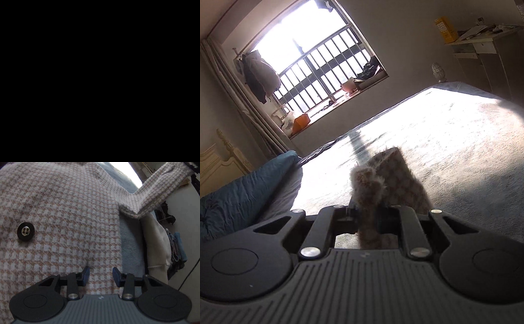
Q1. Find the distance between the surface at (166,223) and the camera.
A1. Approximately 49.6 inches.

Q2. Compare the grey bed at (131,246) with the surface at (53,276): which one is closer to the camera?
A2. Should be the surface at (53,276).

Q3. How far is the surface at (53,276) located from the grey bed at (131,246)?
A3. Looks like 8.0 inches.

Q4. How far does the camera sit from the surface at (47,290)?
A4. The depth is 2.4 inches.

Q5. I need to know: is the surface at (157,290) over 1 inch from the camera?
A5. Yep.

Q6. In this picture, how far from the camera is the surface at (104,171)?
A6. Around 10.0 inches.

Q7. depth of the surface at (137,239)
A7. Roughly 10.8 inches from the viewpoint.

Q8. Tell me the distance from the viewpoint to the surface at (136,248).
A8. Looks like 10.0 inches.

